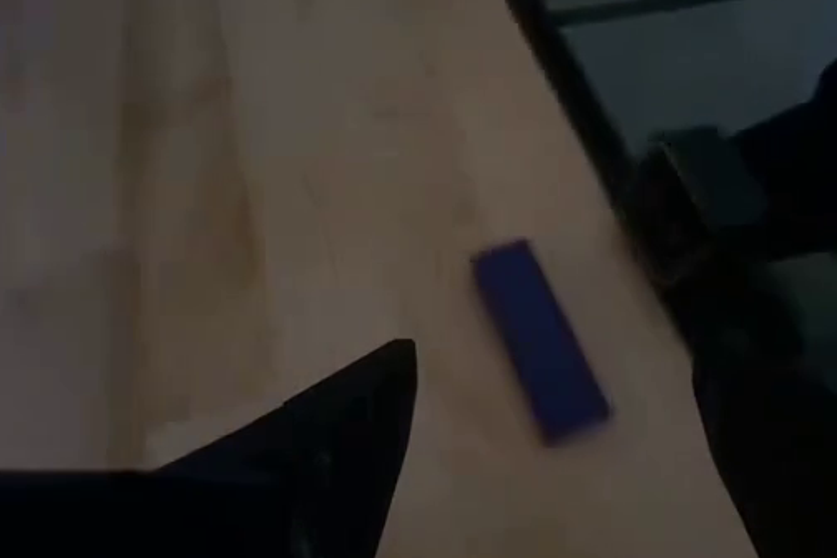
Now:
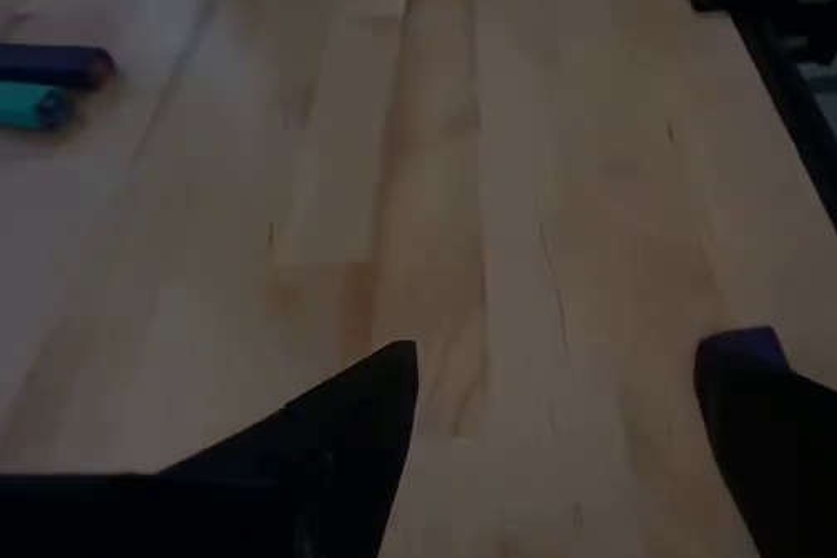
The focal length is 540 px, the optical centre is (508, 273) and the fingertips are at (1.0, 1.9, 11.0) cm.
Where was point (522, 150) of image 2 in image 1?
[281, 106]
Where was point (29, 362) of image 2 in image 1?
out of view
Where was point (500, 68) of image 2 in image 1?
[250, 21]
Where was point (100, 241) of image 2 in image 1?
out of view
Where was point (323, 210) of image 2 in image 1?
[63, 199]
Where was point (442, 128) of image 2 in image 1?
[190, 94]
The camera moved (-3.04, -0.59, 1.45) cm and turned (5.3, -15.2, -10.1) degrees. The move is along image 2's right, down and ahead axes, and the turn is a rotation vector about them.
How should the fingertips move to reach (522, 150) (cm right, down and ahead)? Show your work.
Same point in image 1: (281, 106)
Lens distortion: small
Without the rotation = (281, 106) rotated by (-5.3, 15.2, 10.1) degrees = (464, 146)
Disparity in x = 464 − 522 = -58 px
Pixels from centre = 464 − 508 = -44 px
Depth = (focal length × move right − pixels from centre × move ahead) / disparity = (540 × (-3.04) − (-44) × 1.45) / (-58) = (-1641.6 − (-63.8)) / (-58) = -1577.8 / (-58) = 27.2 cm
Right of the camera = (x − centre x) × depth / focal length = (522 − 508) × 27.2 / 540 = 0.7 cm
Down from the camera = (y − centre y) × depth / focal length = (150 − 273) × 27.2 / 540 = -6.2 cm
Offset = (right, down, depth) − fingertips = (0.7, -6.2, 27.2) − (1.0, 1.9, 11.0) = (-0.3, -8.1, 16.2) cm
Between the fingers? no
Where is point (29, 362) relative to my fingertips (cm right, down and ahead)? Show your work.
Same point in image 1: out of view, so can't triangulate
Depth ≈ 21.9 cm
Right of the camera ≈ -19.7 cm
Down from the camera ≈ 3.7 cm
Offset = (right, down, depth) − fingertips = (-19.7, 3.7, 21.9) − (1.0, 1.9, 11.0) = (-20.7, 1.8, 10.9) cm
Between the fingers? no
